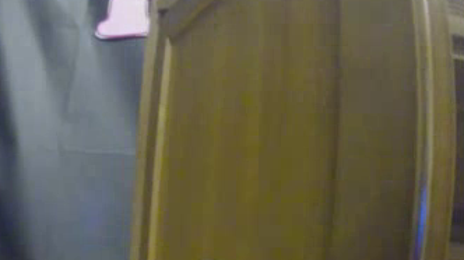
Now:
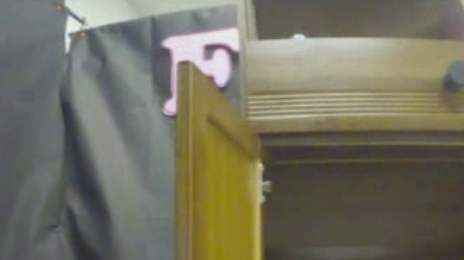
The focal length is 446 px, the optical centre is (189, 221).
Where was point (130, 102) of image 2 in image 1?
[60, 23]
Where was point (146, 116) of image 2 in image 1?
[74, 38]
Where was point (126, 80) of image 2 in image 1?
[59, 0]
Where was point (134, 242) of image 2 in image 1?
[40, 180]
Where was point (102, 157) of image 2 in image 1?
[15, 80]
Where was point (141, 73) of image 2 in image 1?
out of view
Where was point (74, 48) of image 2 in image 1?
out of view
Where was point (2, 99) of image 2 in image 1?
out of view
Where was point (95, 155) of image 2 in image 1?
[8, 78]
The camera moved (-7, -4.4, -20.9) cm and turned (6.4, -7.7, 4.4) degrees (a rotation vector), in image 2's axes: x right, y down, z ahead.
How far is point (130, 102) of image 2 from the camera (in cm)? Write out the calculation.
In image 1: (60, 23)
Lens distortion: too large to triangulate
Estimated depth ≈ 147.1 cm
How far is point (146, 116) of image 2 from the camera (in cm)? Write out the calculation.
In image 1: (74, 38)
Lens distortion: too large to triangulate
Estimated depth ≈ 145.6 cm
